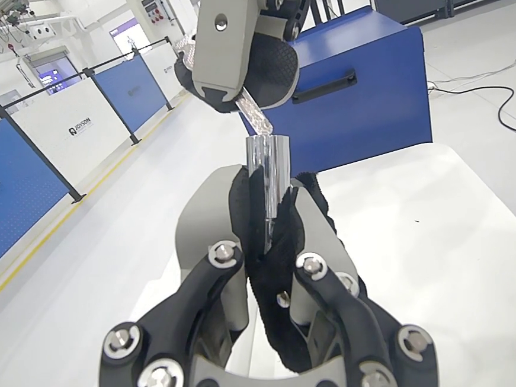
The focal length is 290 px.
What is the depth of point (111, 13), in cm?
540.1
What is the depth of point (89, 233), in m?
2.401
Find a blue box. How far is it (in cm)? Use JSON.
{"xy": [337, 118], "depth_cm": 63.2}
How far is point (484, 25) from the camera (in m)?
2.726
